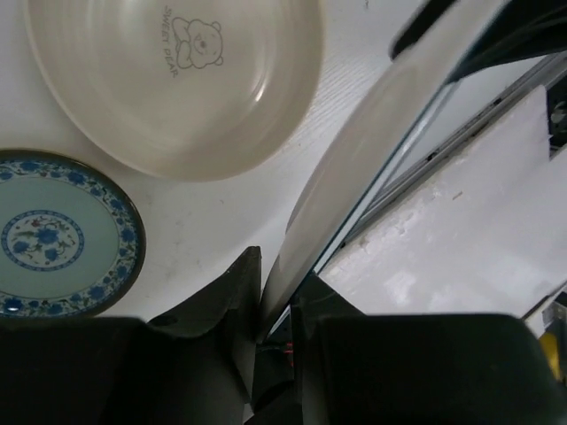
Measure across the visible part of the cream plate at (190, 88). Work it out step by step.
True size ~ 18.5 cm
Edges: (51, 90), (314, 90)
Apparent size = 314 - 51 = 263 px
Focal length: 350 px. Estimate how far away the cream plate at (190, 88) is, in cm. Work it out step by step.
Distance from the camera = focal length * true size / apparent size = 350 * 18.5 / 263 = 24.6 cm
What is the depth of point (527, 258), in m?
0.610
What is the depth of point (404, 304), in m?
0.509
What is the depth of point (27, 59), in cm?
22.7
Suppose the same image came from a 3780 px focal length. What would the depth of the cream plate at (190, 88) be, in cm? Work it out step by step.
Distance from the camera = focal length * true size / apparent size = 3780 * 18.5 / 263 = 265.9 cm
